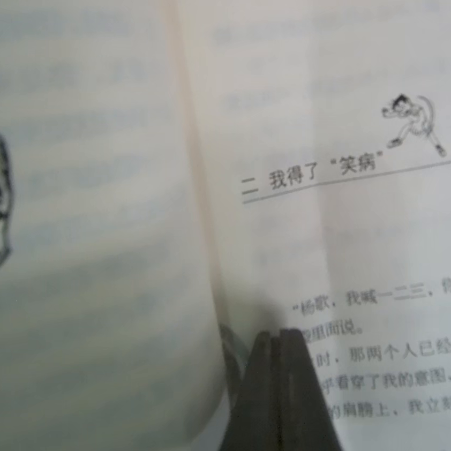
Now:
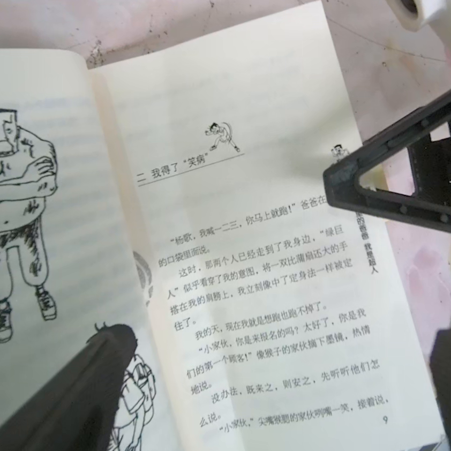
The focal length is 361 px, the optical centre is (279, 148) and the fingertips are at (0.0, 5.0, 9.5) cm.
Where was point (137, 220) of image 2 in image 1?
[232, 265]
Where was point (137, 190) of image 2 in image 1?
[240, 211]
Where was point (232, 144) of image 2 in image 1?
[433, 140]
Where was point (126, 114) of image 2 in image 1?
[227, 53]
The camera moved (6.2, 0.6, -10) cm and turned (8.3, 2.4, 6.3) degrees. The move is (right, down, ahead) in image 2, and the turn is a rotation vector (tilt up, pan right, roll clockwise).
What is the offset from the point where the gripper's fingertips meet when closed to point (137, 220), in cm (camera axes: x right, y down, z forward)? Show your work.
In image 1: (232, 265)
Lens distortion: small
Corrected for the turn = (232, 265) rotated by (-8.3, -2.4, -6.3) degrees = (230, 333)
Disparity in y = 333 − 220 = 113 px
Pixels from centre = 333 − 148 = 185 px
Depth = (focal length × move down − pixels from centre × move ahead) / disparity = (361 × 0.6 − 185 × (-10)) / 113 = (216.6 − (-1850)) / 113 = 2066.6 / 113 = 18.3 cm
Right of the camera ≈ -7.2 cm
Down from the camera ≈ 3.4 cm
From the fingertips = (right, down, depth) − fingertips = (-7.2, 3.4, 18.3) − (0.0, 5.0, 9.5) = (-7.2, -1.6, 8.8) cm
Between the fingers? no
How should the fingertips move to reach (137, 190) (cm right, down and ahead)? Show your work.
In image 1: (240, 211)
Lens distortion: small
Corrected for the turn = (240, 211) rotated by (-8.3, -2.4, -6.3) degrees = (233, 272)
Disparity in x = 233 − 137 = 96 px
Pixels from centre = 233 − 279 = -46 px
Depth = (focal length × move right − pixels from centre × move ahead) / disparity = (361 × 6.2 − (-46) × (-10)) / 96 = (2238.2 − 460) / 96 = 1778.2 / 96 = 18.5 cm
Right of the camera ≈ -7.3 cm
Down from the camera ≈ 2.0 cm
From the fingertips = (right, down, depth) − fingertips = (-7.3, 2.0, 18.5) − (0.0, 5.0, 9.5) = (-7.3, -3.0, 9.0) cm
Between the fingers? no
